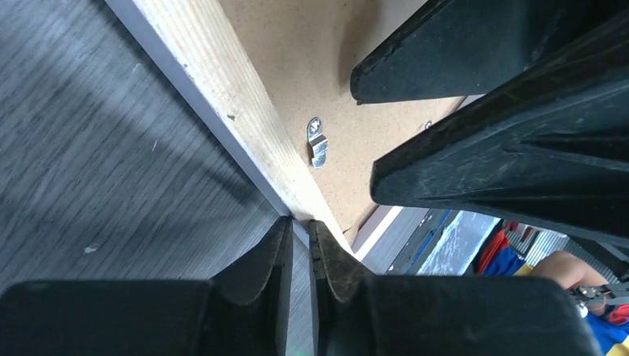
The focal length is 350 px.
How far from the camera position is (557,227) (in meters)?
0.10

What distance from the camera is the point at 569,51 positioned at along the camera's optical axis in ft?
0.24

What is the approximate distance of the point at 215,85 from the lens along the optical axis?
0.275 ft

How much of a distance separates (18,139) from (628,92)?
5.13 inches

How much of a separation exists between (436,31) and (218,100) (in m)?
0.07

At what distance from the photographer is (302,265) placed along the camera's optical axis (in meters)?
0.21

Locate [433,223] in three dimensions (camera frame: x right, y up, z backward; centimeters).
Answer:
(13.1, -5.1, -38.7)

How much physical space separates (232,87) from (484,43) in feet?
0.28

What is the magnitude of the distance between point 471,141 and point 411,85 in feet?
0.18

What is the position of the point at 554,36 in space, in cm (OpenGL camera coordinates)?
(8.0, 4.7, -11.8)

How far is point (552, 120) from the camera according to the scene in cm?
7.7

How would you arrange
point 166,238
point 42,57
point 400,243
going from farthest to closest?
point 400,243
point 166,238
point 42,57

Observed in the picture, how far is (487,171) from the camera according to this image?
9.0cm

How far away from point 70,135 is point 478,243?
2.692 ft

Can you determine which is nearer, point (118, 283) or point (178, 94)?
point (118, 283)

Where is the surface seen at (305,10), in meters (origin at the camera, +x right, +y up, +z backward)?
(-0.003, 0.051, -0.105)

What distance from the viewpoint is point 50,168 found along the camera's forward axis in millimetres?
82

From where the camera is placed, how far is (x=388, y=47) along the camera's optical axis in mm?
118

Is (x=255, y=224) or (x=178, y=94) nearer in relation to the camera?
(x=178, y=94)

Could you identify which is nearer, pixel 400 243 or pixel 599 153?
pixel 599 153

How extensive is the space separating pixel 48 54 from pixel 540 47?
14.4 centimetres

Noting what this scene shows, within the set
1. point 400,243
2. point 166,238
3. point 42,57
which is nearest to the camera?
point 42,57

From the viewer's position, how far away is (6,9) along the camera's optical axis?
0.211ft
